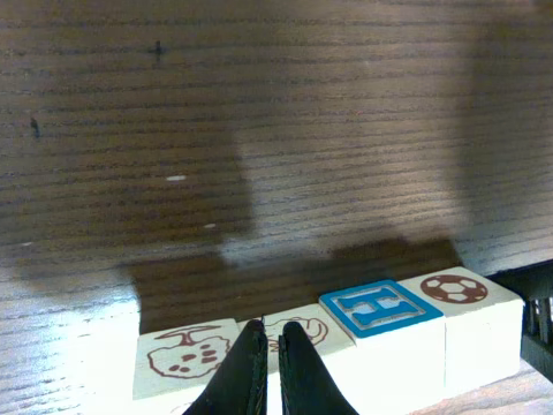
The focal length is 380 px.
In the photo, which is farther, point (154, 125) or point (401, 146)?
point (401, 146)

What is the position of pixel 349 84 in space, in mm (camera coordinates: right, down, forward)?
(24, -40, 121)

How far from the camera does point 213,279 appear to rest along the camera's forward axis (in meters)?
0.120

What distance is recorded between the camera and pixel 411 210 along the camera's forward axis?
5.42 inches

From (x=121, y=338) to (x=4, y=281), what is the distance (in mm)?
36

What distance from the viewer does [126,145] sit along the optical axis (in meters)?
0.105

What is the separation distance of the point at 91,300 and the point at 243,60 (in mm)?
84

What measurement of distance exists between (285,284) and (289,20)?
8.4 cm

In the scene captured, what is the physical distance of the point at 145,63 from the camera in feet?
0.335

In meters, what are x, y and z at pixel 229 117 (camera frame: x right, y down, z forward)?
(-0.014, -0.027, 0.111)

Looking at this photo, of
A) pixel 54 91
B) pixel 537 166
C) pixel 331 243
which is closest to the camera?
pixel 54 91

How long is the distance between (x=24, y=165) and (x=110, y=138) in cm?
2.3

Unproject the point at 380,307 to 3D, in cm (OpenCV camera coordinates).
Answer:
(3.4, 3.2, 12.1)

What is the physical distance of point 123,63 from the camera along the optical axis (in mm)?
100

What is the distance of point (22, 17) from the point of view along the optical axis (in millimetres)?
92

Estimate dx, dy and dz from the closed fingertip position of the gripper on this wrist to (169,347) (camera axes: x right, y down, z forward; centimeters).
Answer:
(-3.0, 0.8, 1.5)

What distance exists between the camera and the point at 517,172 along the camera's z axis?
5.88 inches

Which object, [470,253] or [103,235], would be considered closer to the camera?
[103,235]

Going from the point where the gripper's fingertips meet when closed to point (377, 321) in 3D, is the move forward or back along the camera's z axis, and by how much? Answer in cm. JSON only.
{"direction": "forward", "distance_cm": 1.9}

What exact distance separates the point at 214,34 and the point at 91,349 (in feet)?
0.330

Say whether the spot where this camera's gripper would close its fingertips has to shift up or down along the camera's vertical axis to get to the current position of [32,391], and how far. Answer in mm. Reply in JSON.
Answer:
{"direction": "down", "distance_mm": 21}

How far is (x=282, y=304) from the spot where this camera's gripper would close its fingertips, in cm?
3.5

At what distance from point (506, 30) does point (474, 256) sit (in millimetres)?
85

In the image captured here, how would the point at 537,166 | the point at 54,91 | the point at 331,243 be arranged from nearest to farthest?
the point at 54,91
the point at 331,243
the point at 537,166

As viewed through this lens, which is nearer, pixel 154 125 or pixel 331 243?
pixel 154 125

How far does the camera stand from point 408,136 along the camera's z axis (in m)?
0.131

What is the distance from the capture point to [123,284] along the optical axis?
11.2cm
